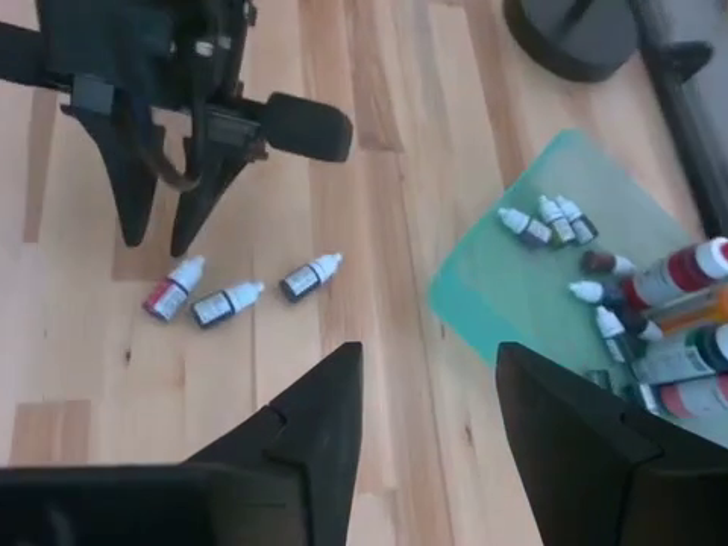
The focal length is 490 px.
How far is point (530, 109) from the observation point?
47.9 centimetres

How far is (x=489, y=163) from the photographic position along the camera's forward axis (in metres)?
0.442

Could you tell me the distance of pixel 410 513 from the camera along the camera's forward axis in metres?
0.318

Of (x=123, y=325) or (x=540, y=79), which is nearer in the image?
(x=123, y=325)

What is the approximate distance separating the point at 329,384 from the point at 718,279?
377mm

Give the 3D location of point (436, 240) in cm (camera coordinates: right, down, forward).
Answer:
(5.9, -2.6, 39.8)

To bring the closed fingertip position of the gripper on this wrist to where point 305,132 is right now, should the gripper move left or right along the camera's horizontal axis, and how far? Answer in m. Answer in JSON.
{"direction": "left", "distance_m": 0.043}

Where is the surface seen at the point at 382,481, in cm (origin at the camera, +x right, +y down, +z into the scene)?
(1.3, 13.7, 32.1)

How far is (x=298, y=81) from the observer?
0.419 meters

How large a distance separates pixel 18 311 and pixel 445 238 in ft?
0.970

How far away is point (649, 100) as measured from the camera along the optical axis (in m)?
0.536

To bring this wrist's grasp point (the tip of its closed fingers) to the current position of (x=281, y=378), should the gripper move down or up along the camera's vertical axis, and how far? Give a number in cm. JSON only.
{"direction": "down", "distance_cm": 5.1}

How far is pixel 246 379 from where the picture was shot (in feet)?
1.058

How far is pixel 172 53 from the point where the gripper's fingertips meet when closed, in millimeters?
169

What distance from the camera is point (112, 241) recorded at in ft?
1.090

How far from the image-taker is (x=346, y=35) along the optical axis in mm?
451

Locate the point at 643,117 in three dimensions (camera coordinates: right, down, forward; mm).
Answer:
(305, -169, 523)

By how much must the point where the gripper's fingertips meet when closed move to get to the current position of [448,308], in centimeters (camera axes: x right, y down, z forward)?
(4.6, 0.7, 24.7)

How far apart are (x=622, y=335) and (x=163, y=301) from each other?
356mm

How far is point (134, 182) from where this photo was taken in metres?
0.278

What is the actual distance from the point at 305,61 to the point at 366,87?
5.6 cm

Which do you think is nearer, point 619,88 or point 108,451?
point 108,451

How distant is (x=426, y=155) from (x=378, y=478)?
262 mm

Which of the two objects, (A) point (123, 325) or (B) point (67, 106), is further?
(A) point (123, 325)

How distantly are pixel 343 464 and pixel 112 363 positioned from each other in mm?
270

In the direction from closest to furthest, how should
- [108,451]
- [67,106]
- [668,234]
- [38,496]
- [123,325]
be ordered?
[38,496] → [67,106] → [108,451] → [123,325] → [668,234]

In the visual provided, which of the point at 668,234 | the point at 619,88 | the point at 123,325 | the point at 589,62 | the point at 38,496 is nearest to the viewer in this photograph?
the point at 38,496
